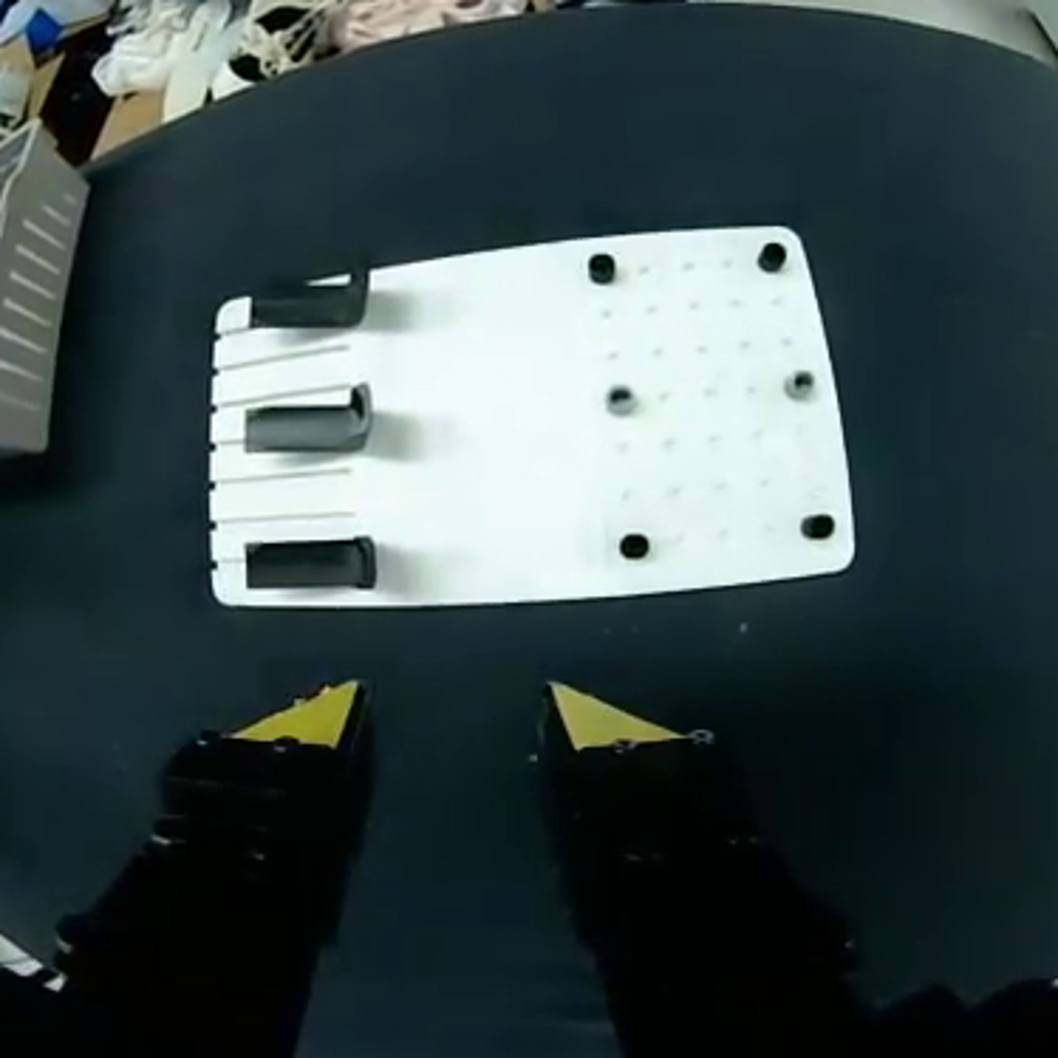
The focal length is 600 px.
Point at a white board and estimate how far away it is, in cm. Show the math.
Position in the image: (530, 459)
Edges: (507, 250), (537, 600)
Apparent size = sqrt((537 - 507)^2 + (600 - 250)^2) = 351 px
Physical size ≈ 15.9 cm
Distance = focal length * physical size / apparent size = 600 * 15.9 / 351 = 27.2 cm
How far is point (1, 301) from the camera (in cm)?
28.8
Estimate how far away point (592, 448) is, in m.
0.246
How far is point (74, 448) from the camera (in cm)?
32.8
